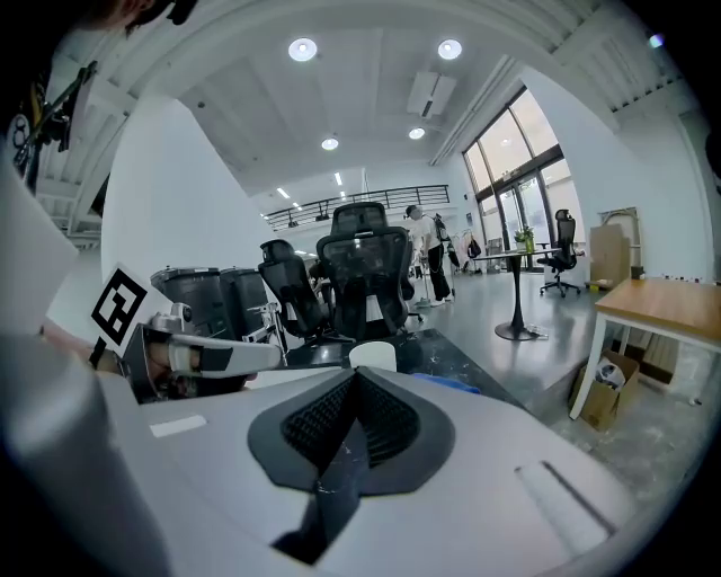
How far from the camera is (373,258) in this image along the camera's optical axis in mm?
940

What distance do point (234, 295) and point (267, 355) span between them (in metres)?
2.019

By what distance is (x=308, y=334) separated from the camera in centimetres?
140.6

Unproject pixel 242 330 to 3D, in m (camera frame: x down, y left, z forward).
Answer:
(0.517, 1.344, 1.697)

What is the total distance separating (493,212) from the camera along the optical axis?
394.2cm

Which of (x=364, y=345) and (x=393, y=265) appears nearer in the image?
(x=364, y=345)

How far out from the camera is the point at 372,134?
4.248 meters

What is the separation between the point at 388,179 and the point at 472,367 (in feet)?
21.171

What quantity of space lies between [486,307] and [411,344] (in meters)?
2.318

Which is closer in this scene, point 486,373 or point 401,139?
point 486,373

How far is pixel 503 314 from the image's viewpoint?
1690 millimetres

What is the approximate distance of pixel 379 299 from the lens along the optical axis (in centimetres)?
99.9

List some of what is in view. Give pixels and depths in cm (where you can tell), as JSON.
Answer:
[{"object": "mug", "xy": [374, 354], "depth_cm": 30.4}, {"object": "cloth", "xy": [446, 383]}]

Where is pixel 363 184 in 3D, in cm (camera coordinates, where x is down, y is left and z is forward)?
(-358.2, -12.4, 547.2)

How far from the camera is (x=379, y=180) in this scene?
17.690 ft

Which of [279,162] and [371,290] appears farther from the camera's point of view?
[279,162]

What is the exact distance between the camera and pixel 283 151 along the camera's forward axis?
14.111 ft

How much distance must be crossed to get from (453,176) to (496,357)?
621.5 cm
